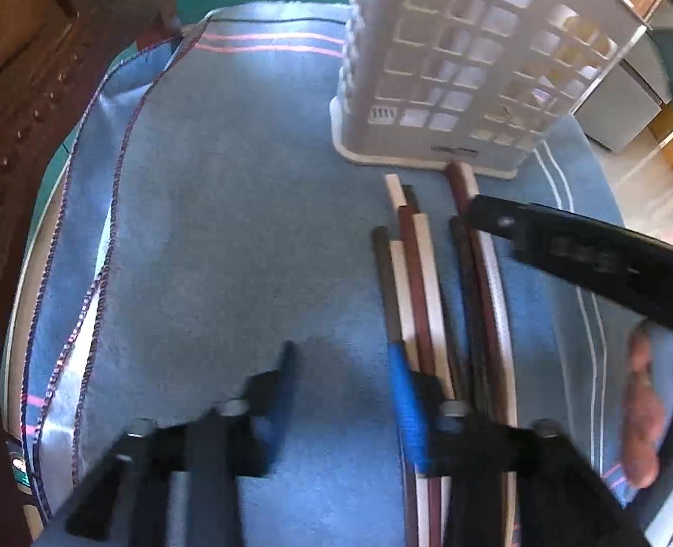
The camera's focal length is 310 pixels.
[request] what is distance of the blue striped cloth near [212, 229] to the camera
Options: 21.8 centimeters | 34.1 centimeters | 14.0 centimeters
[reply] 14.0 centimeters
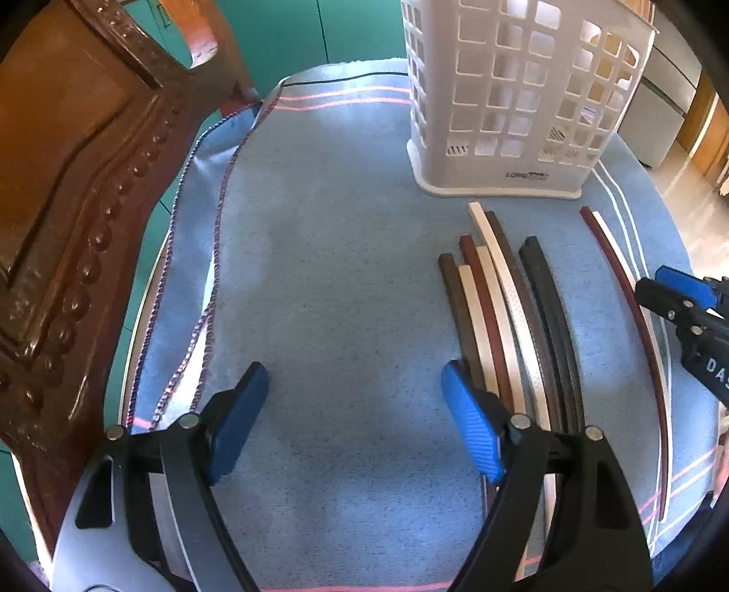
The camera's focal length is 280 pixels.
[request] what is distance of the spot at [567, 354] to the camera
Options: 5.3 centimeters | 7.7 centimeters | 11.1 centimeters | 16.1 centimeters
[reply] 11.1 centimeters
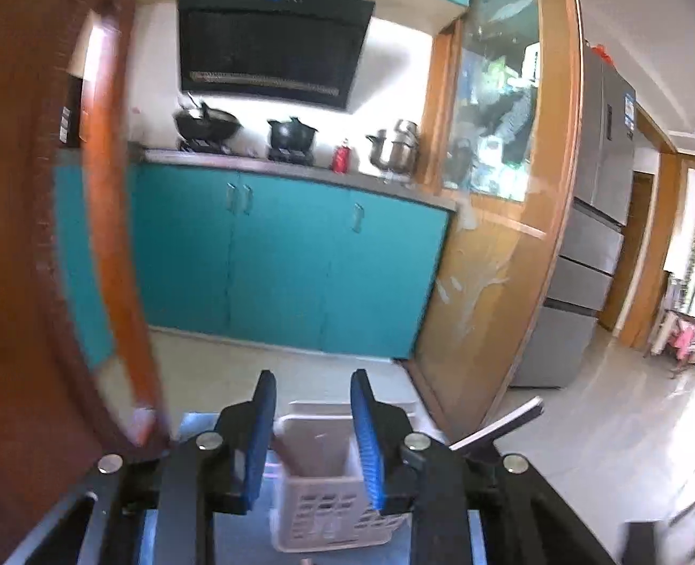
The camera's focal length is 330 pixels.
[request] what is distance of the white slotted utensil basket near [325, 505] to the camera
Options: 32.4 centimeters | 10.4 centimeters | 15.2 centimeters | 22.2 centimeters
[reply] 22.2 centimeters
